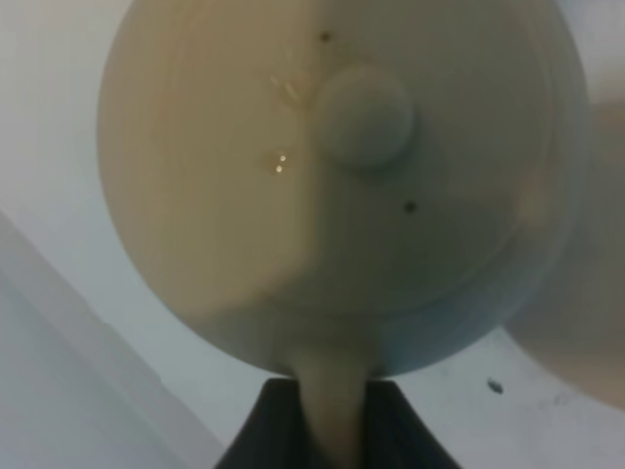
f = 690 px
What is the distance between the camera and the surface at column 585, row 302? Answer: 21.2 cm
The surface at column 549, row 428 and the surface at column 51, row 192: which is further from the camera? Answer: the surface at column 51, row 192
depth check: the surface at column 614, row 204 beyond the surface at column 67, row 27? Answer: no
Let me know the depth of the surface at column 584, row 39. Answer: 18.5 cm
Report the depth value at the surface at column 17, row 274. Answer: 37.5 cm
